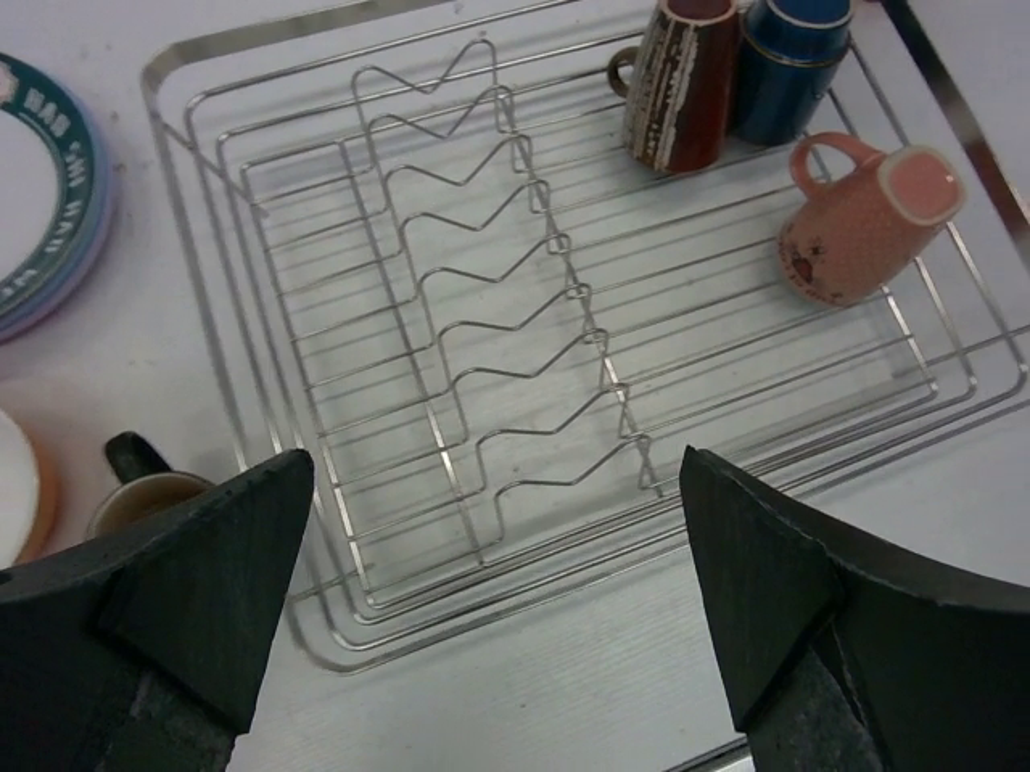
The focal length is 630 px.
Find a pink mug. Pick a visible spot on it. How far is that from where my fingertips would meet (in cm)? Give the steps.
Where the fingertips would meet: pixel (490, 494), depth ≈ 14.8 cm
Pink mug: pixel (863, 224), depth ≈ 32.8 cm
Ahead = object depth - fingertip depth = 32.8 - 14.8 = 18.0 cm
Right of the fingertips ≈ 18.6 cm
Down from the fingertips ≈ -11.2 cm
Total distance = √(ahead² + right² + down²) = √(18.0² + 18.6² + (-11.2)²) = 28.2 cm
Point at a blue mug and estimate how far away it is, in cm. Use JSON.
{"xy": [795, 39], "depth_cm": 34.1}
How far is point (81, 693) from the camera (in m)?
0.073
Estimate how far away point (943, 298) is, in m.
0.429
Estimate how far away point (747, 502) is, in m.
0.108
